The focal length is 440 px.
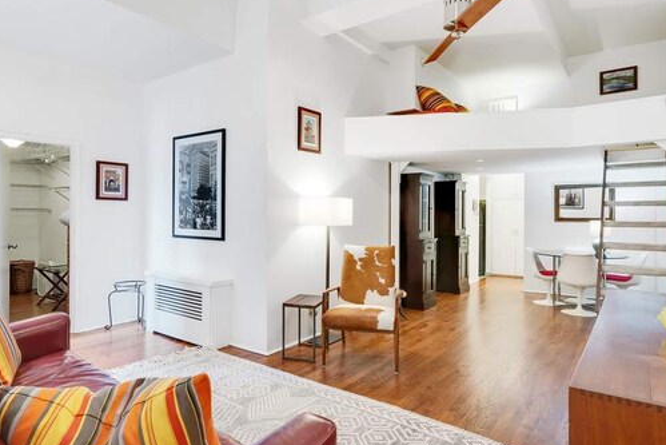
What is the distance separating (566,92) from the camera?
6.56m

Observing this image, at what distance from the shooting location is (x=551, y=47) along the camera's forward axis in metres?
5.45

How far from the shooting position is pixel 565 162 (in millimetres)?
5771

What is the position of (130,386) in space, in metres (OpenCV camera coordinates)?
(-0.46, 0.37, 0.96)

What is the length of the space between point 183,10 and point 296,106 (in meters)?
1.24

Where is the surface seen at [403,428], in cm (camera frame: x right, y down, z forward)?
(40, 117, 247)

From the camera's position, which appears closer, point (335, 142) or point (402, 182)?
point (335, 142)

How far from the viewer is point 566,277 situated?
18.4 ft

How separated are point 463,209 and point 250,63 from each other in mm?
4661

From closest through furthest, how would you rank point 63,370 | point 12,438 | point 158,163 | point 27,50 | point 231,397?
1. point 12,438
2. point 63,370
3. point 231,397
4. point 27,50
5. point 158,163

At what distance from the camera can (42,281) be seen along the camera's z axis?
6391mm

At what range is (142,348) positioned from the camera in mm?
3920

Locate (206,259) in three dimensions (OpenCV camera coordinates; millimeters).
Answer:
(-1270, 375, 4286)

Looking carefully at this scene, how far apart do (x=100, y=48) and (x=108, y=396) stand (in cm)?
384

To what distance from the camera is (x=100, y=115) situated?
14.8ft

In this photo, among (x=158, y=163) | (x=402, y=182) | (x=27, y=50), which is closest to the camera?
(x=27, y=50)

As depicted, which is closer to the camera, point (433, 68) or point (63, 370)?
point (63, 370)

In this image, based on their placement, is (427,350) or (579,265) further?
(579,265)

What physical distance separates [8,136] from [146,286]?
6.17 feet

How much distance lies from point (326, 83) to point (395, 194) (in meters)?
1.79

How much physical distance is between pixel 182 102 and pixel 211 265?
174cm

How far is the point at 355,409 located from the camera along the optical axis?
2.70 meters

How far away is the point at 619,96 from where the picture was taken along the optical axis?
20.1 feet
